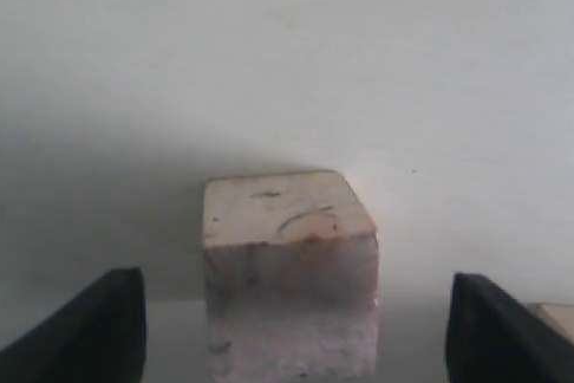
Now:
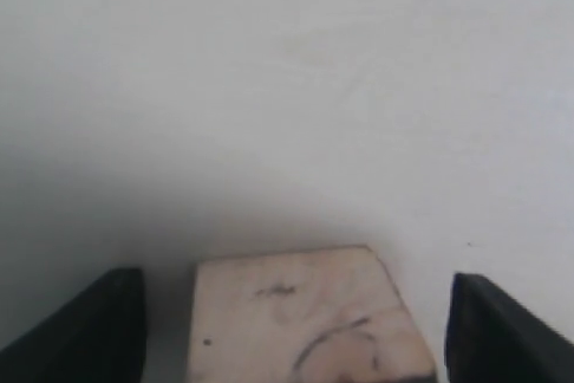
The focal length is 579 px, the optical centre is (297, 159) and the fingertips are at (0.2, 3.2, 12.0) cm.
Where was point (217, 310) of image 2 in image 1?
[222, 204]
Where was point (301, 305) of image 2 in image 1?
[284, 201]
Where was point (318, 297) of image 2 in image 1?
[297, 197]
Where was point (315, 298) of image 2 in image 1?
[295, 197]
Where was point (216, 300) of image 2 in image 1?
[221, 200]
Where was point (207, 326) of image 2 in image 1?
[215, 212]
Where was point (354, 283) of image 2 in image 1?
[324, 190]
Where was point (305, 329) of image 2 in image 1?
[286, 212]
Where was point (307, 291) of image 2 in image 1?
[289, 194]
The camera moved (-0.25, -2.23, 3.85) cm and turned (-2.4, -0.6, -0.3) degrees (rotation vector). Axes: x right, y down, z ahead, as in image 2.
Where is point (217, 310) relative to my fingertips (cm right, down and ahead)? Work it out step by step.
In image 1: (222, 204)
Lens distortion: small
With the camera's turn undone = (222, 204) rotated by (2.4, 0.6, 0.3) degrees = (228, 179)
Parallax in y = 179 − 310 = -131 px
Pixels from centre = 179 − 159 = 20 px
Depth = (focal length × move down − pixels from centre × move ahead) ÷ parallax = (579 × (-2.23) − 20 × 3.85) ÷ (-131) = (-1291.17 − 77) ÷ (-131) = -1368.17 ÷ (-131) = 10.4 cm
Right of the camera = (x − centre x) × depth ÷ focal length = (217 − 297) × 10.4 ÷ 579 = -1.4 cm
Down from the camera = (y − centre y) × depth ÷ focal length = (310 − 159) × 10.4 ÷ 579 = 2.7 cm
From the fingertips = (right, down, depth) − fingertips = (-1.4, 2.7, 10.4) − (0.2, 3.2, 12.0) = (-1.6, -0.5, -1.6) cm
If I closed now, would that point be between the fingertips? yes
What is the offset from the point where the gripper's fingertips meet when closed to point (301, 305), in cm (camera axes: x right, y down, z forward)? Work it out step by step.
In image 1: (284, 201)
Lens distortion: small
With the camera's turn undone = (284, 201) rotated by (2.4, 0.6, 0.3) degrees = (290, 177)
Parallax in y = 177 − 305 = -128 px
Pixels from centre = 177 − 159 = 18 px
Depth = (focal length × move down − pixels from centre × move ahead) ÷ parallax = (579 × (-2.23) − 18 × 3.85) ÷ (-128) = (-1291.17 − 69.3) ÷ (-128) = -1360.47 ÷ (-128) = 10.6 cm
Right of the camera = (x − centre x) × depth ÷ focal length = (301 − 297) × 10.6 ÷ 579 = 0.1 cm
Down from the camera = (y − centre y) × depth ÷ focal length = (305 − 159) × 10.6 ÷ 579 = 2.7 cm
From the fingertips = (right, down, depth) − fingertips = (0.1, 2.7, 10.6) − (0.2, 3.2, 12.0) = (-0.1, -0.5, -1.4) cm
If I closed now, would that point be between the fingertips? yes
